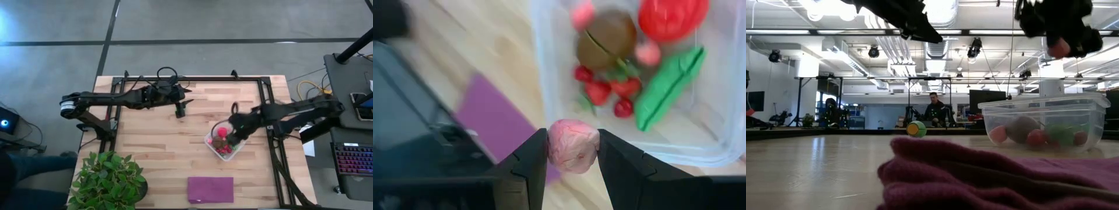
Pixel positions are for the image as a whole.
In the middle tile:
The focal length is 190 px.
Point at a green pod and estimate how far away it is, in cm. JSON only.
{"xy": [667, 87], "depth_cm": 17.7}
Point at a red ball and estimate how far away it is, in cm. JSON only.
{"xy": [670, 17], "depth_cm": 15.3}
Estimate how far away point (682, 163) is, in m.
0.223
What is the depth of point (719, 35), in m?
0.178
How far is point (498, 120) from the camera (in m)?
0.359
